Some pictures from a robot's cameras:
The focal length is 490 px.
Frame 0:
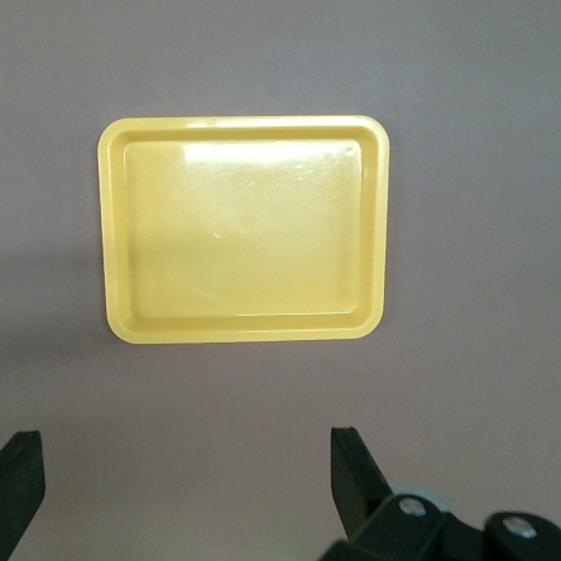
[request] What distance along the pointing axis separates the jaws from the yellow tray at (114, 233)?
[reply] 415 mm
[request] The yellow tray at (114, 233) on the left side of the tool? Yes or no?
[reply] yes
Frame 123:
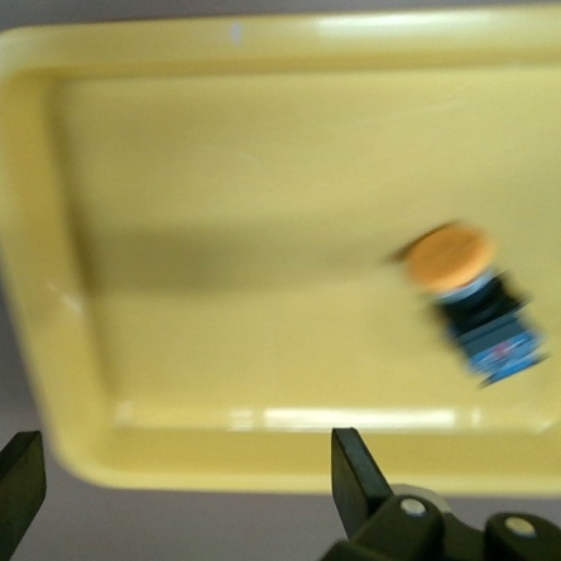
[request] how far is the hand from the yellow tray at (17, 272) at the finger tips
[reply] 125 mm
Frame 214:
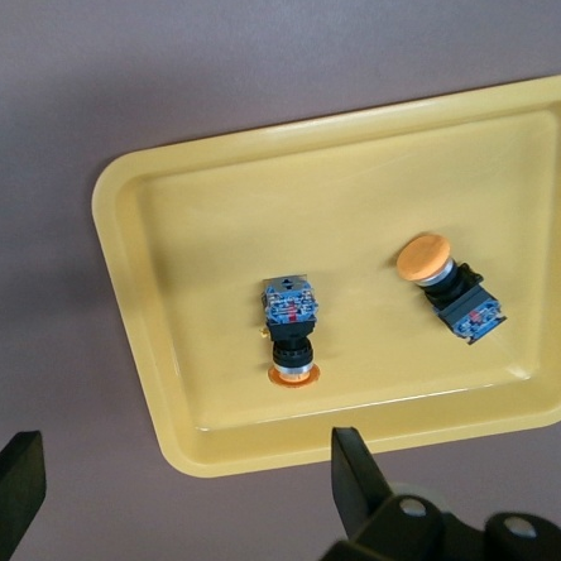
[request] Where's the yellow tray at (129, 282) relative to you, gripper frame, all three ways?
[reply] 49 mm left / 25 mm up / 171 mm forward
